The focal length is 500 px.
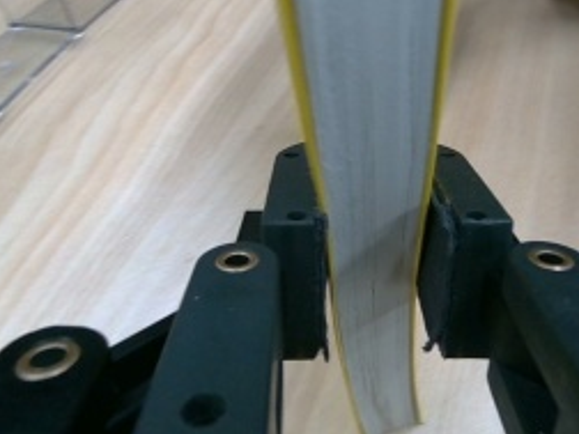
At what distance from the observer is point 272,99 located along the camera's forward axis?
0.894 feet

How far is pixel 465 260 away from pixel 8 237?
208 mm

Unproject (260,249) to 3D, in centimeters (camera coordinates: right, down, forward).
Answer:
(-0.4, 0.5, 8.0)

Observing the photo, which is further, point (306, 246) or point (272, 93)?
point (272, 93)

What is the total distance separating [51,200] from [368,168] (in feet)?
0.65

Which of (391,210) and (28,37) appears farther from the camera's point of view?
(28,37)

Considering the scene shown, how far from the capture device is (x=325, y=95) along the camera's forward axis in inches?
2.79

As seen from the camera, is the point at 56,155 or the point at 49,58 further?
the point at 49,58

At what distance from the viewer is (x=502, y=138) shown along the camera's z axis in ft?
0.79

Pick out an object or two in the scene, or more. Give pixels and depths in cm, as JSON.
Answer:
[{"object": "book", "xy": [368, 95], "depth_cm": 7.0}]

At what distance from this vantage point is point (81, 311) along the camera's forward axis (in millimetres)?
199

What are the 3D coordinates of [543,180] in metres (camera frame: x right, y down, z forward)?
(0.119, -0.017, 0.223)

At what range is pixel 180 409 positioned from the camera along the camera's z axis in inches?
2.08

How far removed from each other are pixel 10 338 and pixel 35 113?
0.13m

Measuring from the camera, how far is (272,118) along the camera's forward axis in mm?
262

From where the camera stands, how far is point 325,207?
8.5cm

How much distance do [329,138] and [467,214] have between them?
0.03m

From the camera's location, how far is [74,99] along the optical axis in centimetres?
28.1
